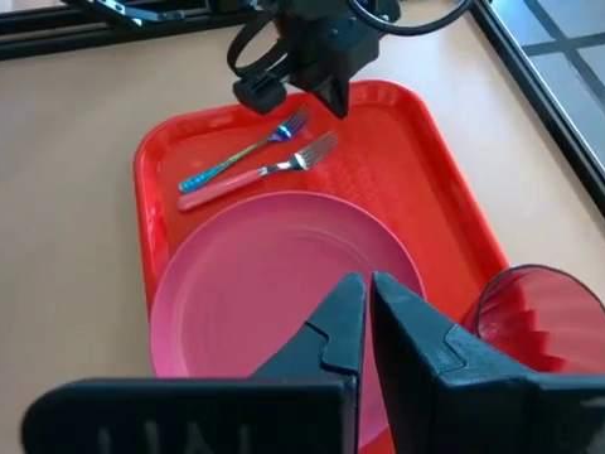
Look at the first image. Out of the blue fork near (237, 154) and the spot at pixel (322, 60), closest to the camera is the spot at pixel (322, 60).
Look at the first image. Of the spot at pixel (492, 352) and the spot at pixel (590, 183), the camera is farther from the spot at pixel (590, 183).
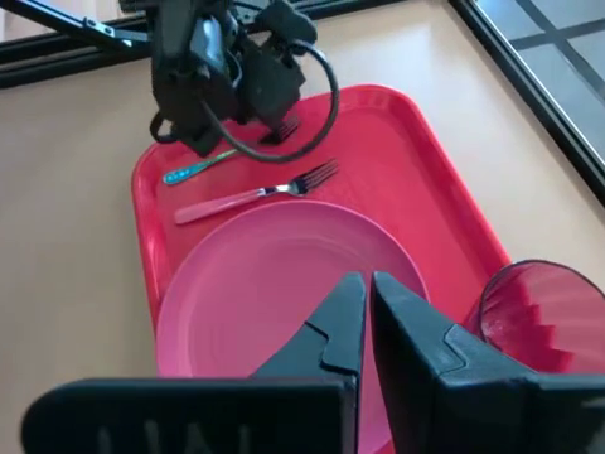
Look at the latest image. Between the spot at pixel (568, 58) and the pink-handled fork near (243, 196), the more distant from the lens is the spot at pixel (568, 58).
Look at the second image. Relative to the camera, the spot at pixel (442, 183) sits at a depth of 469 millimeters.
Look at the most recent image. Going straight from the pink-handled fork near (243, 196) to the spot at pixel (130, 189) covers 141 millimeters.
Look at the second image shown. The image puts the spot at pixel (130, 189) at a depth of 504 millimeters.
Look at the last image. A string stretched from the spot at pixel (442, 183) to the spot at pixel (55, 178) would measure 468 millimeters.
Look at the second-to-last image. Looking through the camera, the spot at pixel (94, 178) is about 497 millimeters away.
